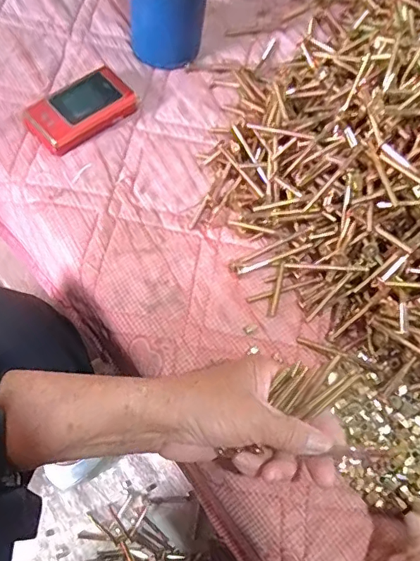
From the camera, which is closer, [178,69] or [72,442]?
[72,442]

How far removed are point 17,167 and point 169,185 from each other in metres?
0.145

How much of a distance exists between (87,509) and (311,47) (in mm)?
709

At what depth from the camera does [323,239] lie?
460 mm

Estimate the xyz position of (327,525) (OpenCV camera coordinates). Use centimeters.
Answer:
(8.6, 18.0, 34.7)

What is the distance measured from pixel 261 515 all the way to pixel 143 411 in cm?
13.0

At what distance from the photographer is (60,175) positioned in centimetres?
47.0

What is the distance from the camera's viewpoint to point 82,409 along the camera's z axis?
0.304 metres

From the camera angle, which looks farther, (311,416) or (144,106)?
(144,106)

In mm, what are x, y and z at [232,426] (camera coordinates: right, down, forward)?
(14, 93, 304)

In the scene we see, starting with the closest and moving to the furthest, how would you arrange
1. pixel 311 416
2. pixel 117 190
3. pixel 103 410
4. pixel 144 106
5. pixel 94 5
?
pixel 103 410
pixel 311 416
pixel 117 190
pixel 144 106
pixel 94 5

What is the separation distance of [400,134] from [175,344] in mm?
262

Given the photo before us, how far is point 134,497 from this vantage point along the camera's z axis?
774mm

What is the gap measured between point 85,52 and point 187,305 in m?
0.314

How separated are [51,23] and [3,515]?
51.2 cm

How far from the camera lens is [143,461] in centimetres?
80.9

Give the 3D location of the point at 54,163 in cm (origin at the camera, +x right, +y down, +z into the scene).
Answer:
(-14.8, -10.8, 47.6)

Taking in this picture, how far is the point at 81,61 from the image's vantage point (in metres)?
0.545

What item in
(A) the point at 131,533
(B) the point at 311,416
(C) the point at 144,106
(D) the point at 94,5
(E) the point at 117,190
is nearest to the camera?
(B) the point at 311,416

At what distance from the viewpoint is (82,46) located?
562 millimetres

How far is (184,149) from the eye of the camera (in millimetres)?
507

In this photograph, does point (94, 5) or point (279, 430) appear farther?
point (94, 5)

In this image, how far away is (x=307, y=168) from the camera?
0.473m
